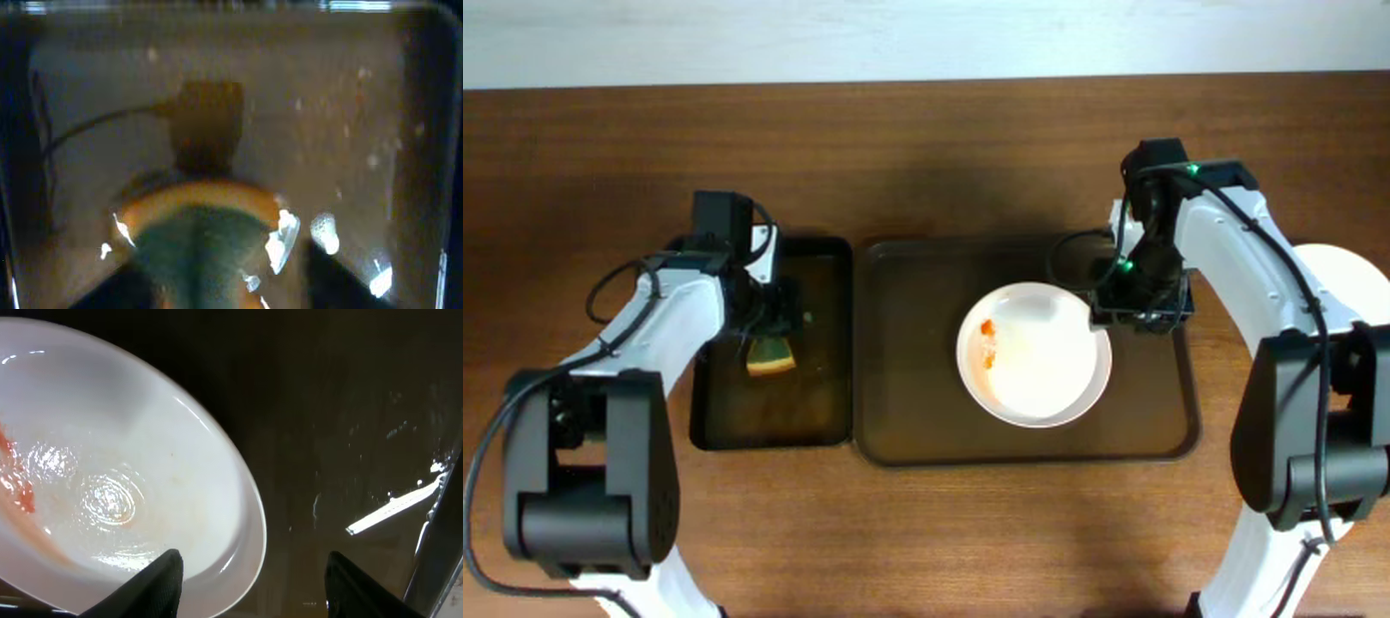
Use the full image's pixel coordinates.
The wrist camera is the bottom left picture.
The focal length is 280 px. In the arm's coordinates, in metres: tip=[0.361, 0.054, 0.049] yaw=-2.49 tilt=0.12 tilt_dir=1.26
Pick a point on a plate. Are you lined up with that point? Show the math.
Plate: pixel (109, 481)
Going straight down, the gripper lands at: (263, 479)
Gap right in the image ≈ -0.083 m
Gap up in the image ≈ -0.003 m
Image right, in the arm's axes = (cos(yaw), sin(yaw)) = (cos(-2.49), sin(-2.49)) = (-0.795, -0.606)
Image up, in the arm's axes = (-sin(yaw), cos(yaw)) = (0.606, -0.795)
Move = gap right × image right + gap up × image up = -0.083 × (-0.795, -0.606) + (-0.003) × (0.606, -0.795) = (0.064, 0.053) m
Goal = tip + move = (0.361, 0.054) + (0.064, 0.053) = (0.425, 0.107) m
Length of the move = √(0.064² + 0.053²) = 0.083 m
Lined up (within 0.02 m)? 0.083 ≥ 0.02, so no
